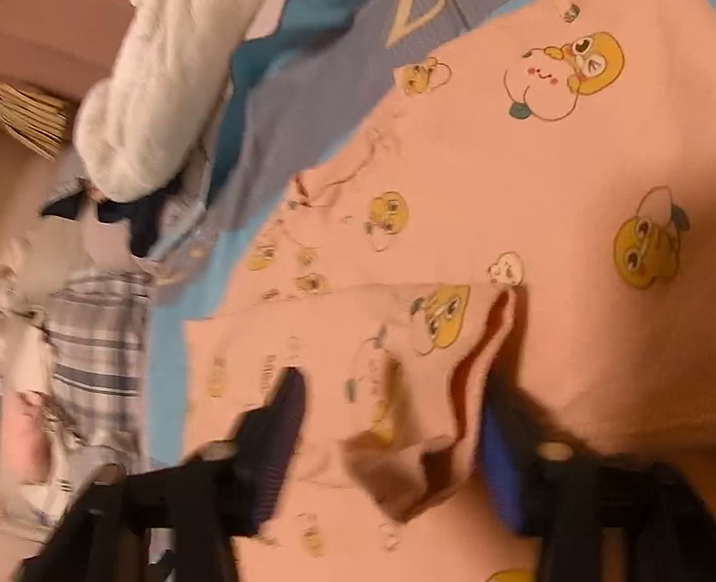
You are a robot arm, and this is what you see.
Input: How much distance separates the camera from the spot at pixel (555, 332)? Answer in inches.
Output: Approximately 3.7 inches.
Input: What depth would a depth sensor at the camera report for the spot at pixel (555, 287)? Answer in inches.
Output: 3.8 inches.
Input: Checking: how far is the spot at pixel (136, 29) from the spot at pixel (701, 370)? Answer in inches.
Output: About 20.5 inches apart.
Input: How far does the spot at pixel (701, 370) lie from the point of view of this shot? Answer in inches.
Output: The depth is 2.3 inches.
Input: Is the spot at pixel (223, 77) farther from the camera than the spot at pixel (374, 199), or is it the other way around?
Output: That's the spot at pixel (223, 77).
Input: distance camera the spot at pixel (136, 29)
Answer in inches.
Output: The depth is 12.4 inches.
